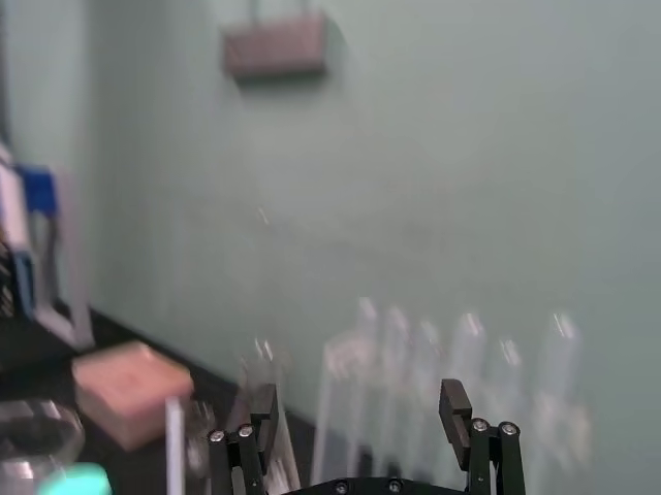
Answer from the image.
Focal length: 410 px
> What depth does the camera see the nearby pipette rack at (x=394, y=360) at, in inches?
10.6 in
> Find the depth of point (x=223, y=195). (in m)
0.943 m
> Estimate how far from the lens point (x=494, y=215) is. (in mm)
606 mm
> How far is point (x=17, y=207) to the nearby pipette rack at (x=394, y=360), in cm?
56.7 cm
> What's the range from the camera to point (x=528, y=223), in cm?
58.0 cm
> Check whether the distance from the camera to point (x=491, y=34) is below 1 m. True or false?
True
